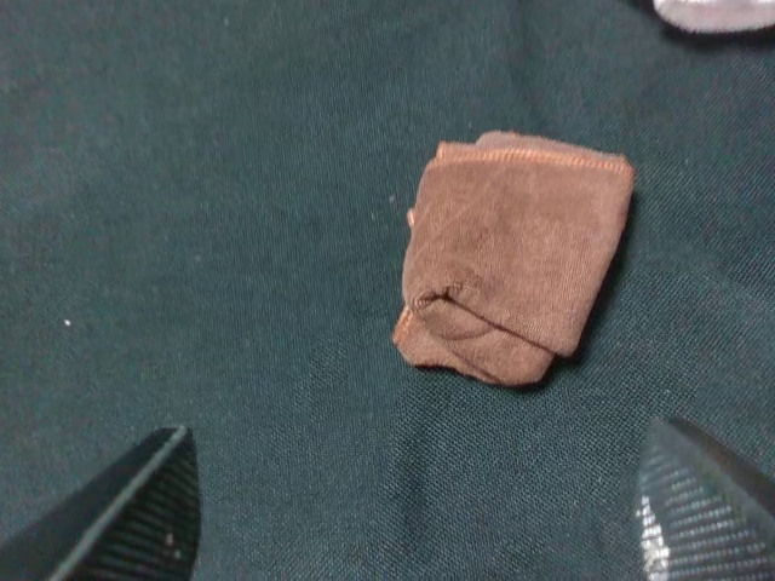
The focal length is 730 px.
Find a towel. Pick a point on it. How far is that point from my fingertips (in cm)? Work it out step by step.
Where the fingertips would meet: at (415, 473), depth ≈ 12.4 cm
Towel: at (517, 217), depth ≈ 32.1 cm
Forward = object depth - fingertip depth = 32.1 - 12.4 = 19.7 cm
Right of the fingertips ≈ 5.0 cm
Down from the fingertips ≈ -6.4 cm
Distance = √(forward² + right² + down²) = √(19.7² + 5.0² + (-6.4)²) = 21.3 cm
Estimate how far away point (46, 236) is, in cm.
37.4
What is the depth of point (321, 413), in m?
0.349
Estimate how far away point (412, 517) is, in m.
0.336
